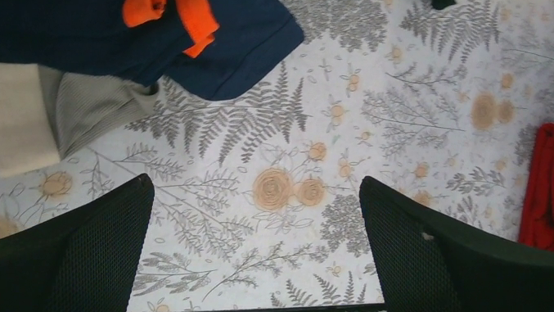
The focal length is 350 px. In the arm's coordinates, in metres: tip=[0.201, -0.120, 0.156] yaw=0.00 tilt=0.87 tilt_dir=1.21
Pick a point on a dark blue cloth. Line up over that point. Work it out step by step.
Dark blue cloth: at (52, 24)
Spot straight below the gripper: (187, 148)
Gap right in the image: about -0.088 m
Gap up in the image: about 0.081 m
Image right, in the arm's axes = (cos(yaw), sin(yaw)) = (cos(0.00), sin(0.00)) = (1.000, 0.000)
Image up, in the arm's axes = (-sin(yaw), cos(yaw)) = (0.000, 1.000)
Move = gap right * image right + gap up * image up = -0.088 * (1.000, 0.000) + 0.081 * (0.000, 1.000) = (-0.088, 0.081) m
Goal = tip + move = (0.201, -0.120) + (-0.088, 0.081) = (0.113, -0.039) m
Length of the move = sqrt((-0.088)^2 + 0.081^2) = 0.120 m
Already lined up (within 0.02 m)? 0.120 >= 0.02, so no
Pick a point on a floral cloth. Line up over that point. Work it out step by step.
Floral cloth: at (412, 97)
Spot straight below the gripper: (187, 148)
Gap right in the image: about 0.242 m
Gap up in the image: about 0.046 m
Image right, in the arm's axes = (cos(yaw), sin(yaw)) = (cos(0.00), sin(0.00)) = (1.000, 0.000)
Image up, in the arm's axes = (-sin(yaw), cos(yaw)) = (0.000, 1.000)
Move = gap right * image right + gap up * image up = 0.242 * (1.000, 0.000) + 0.046 * (0.000, 1.000) = (0.242, 0.046) m
Goal = tip + move = (0.201, -0.120) + (0.242, 0.046) = (0.443, -0.074) m
Length of the move = sqrt(0.242^2 + 0.046^2) = 0.246 m
Already lined up (within 0.02 m)? 0.246 >= 0.02, so no
